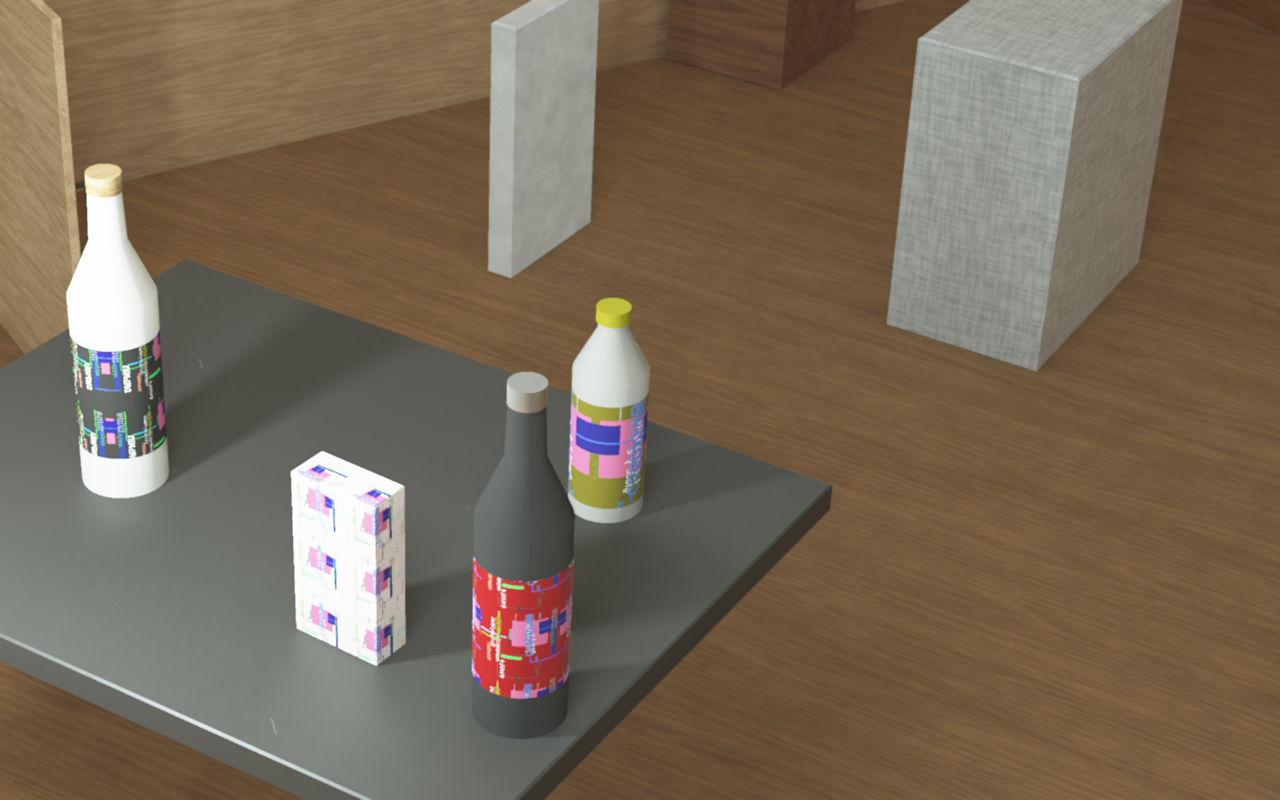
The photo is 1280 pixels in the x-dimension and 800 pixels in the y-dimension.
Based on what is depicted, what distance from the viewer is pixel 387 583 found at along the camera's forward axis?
1968 mm

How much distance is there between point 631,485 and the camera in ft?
7.137

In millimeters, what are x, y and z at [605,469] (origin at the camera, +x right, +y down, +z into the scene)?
(-30, 61, 2157)

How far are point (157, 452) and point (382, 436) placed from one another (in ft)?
0.710

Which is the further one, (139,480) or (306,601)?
(139,480)

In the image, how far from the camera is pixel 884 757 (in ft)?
10.237

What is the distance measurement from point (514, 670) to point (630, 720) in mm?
1290

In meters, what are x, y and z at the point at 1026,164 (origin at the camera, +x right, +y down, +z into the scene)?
(0.595, -0.363, 3.807)

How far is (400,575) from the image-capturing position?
77.99 inches

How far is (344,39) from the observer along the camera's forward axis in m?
4.533

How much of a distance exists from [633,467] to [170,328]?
1.812 feet

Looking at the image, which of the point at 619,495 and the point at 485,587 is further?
the point at 619,495

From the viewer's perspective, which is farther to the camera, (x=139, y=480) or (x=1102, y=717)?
(x=1102, y=717)

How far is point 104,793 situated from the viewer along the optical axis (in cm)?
299.6

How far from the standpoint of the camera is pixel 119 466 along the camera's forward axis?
2170 mm

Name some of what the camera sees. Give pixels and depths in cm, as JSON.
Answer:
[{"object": "box", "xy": [349, 557], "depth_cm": 195.8}]

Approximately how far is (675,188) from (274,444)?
89.73 inches

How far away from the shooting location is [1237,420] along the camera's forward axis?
152.17 inches
